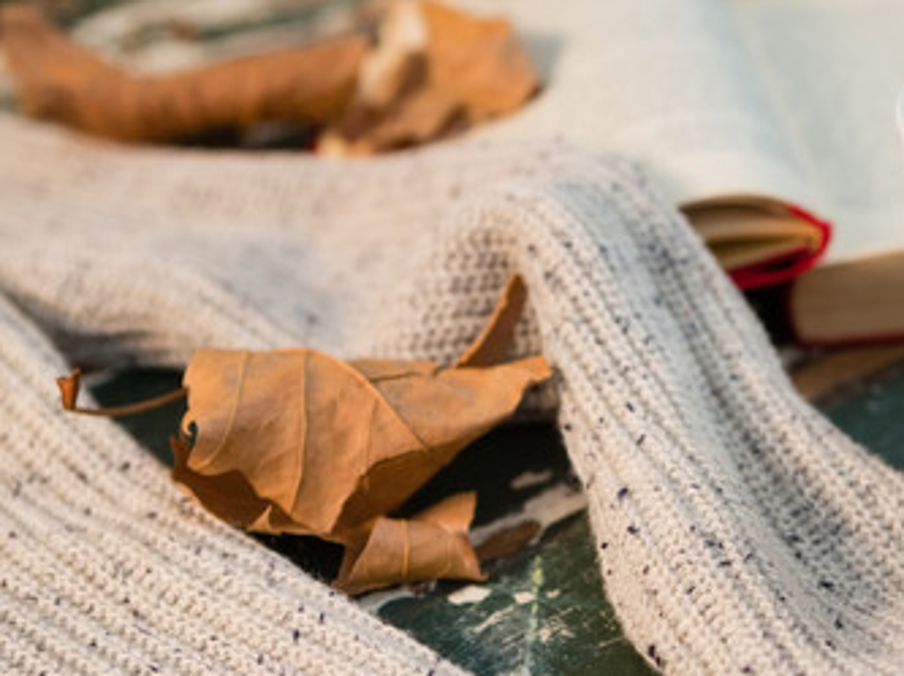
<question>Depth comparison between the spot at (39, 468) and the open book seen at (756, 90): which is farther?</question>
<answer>Comparing the open book seen at (756, 90) and the spot at (39, 468), the more distant object is the open book seen at (756, 90).</answer>
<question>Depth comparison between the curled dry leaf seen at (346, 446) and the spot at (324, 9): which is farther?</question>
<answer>Comparing the spot at (324, 9) and the curled dry leaf seen at (346, 446), the more distant object is the spot at (324, 9).</answer>
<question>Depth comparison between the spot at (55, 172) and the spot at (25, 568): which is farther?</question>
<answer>Comparing the spot at (25, 568) and the spot at (55, 172), the more distant object is the spot at (55, 172).</answer>
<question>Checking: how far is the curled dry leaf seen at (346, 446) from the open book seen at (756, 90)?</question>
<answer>Taking depth into account, the curled dry leaf seen at (346, 446) and the open book seen at (756, 90) are 0.17 m apart.</answer>
